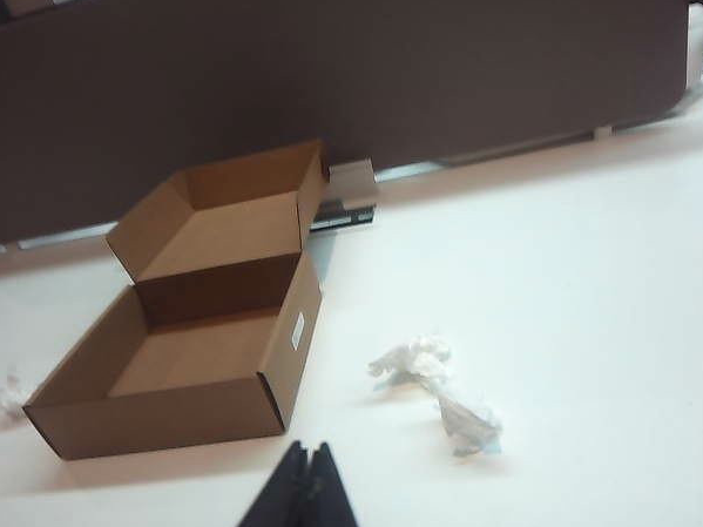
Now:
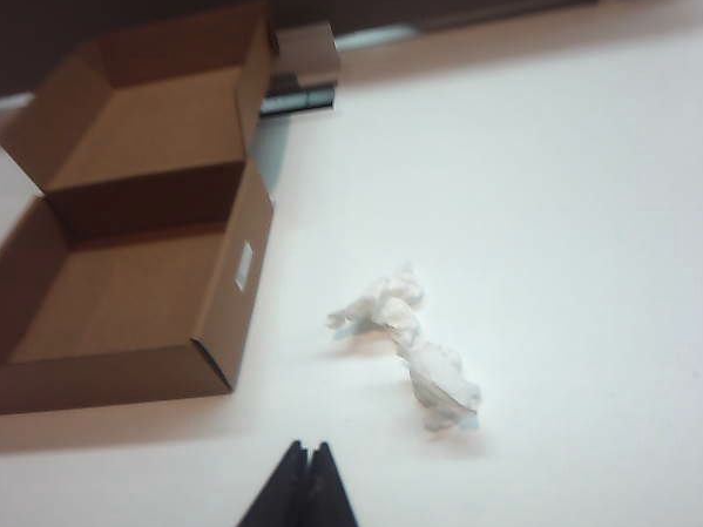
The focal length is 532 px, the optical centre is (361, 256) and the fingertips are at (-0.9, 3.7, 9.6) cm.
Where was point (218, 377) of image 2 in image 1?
[275, 415]
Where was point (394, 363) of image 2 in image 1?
[427, 406]
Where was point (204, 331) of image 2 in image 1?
[267, 368]
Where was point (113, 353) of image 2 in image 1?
[191, 386]
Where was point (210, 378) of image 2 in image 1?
[268, 416]
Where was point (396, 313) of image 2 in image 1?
[426, 364]
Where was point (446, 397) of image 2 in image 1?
[470, 415]
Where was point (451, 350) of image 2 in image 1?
[475, 388]
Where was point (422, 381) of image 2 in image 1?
[449, 405]
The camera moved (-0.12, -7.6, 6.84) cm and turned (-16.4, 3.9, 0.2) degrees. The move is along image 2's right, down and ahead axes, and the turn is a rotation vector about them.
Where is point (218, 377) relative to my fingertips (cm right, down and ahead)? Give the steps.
Same point in image 1: (275, 415)
Lens distortion: small
With the camera's turn undone = (275, 415) rotated by (16.4, -3.9, -0.2) degrees = (242, 260)
Shift in y = 260 - 377 = -117 px
Pixels from centre = 260 - 256 = 4 px
Depth = (focal length × move down - pixels from centre × move ahead) / shift = (532 × (-7.6) - 4 × 6.84) / (-117) = (-4043.2 - 27.36) / (-117) = -4070.56 / (-117) = 34.8 cm
Right of the camera = (x - centre x) × depth / focal length = (218 - 361) × 34.8 / 532 = -9.4 cm
Down from the camera = (y - centre y) × depth / focal length = (377 - 256) × 34.8 / 532 = 7.9 cm
Offset = (right, down, depth) - fingertips = (-9.4, 7.9, 34.8) - (-0.9, 3.7, 9.6) = (-8.5, 4.2, 25.2) cm
Is that point where the fingertips would close? no
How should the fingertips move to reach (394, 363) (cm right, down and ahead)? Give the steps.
Same point in image 1: (427, 406)
Lens distortion: small
With the camera's turn undone = (427, 406) rotated by (16.4, -3.9, -0.2) degrees = (389, 249)
Shift in y = 249 - 363 = -114 px
Pixels from centre = 249 - 256 = -7 px
Depth = (focal length × move down - pixels from centre × move ahead) / shift = (532 × (-7.6) - (-7) × 6.84) / (-114) = (-4043.2 - (-47.88)) / (-114) = -3995.32 / (-114) = 35.0 cm
Right of the camera = (x - centre x) × depth / focal length = (394 - 361) × 35.0 / 532 = 2.2 cm
Down from the camera = (y - centre y) × depth / focal length = (363 - 256) × 35.0 / 532 = 7.0 cm
Offset = (right, down, depth) - fingertips = (2.2, 7.0, 35.0) - (-0.9, 3.7, 9.6) = (3.1, 3.3, 25.4) cm
Is that point where the fingertips would close? no
